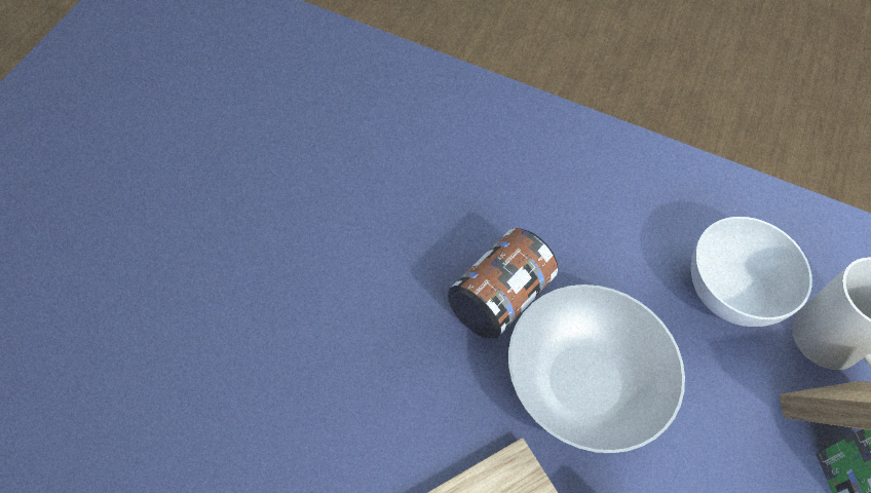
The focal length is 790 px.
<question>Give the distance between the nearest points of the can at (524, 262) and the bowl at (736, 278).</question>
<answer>Approximately 6.0 inches</answer>
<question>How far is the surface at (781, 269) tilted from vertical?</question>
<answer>Approximately 27 deg</answer>
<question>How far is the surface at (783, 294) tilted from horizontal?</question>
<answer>Approximately 58 deg</answer>
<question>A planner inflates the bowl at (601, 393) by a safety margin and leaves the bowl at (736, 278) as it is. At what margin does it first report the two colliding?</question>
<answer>Approximately 2.5 inches</answer>
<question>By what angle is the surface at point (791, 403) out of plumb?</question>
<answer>Approximately 0 deg</answer>
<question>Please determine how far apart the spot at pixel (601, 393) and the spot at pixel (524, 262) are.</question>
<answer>Approximately 6.5 inches</answer>
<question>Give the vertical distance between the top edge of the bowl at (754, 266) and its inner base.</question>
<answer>Approximately 2.2 inches</answer>
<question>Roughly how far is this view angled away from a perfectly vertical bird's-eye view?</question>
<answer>Approximately 31 deg</answer>
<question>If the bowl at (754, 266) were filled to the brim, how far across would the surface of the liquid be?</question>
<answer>Approximately 4.9 inches</answer>
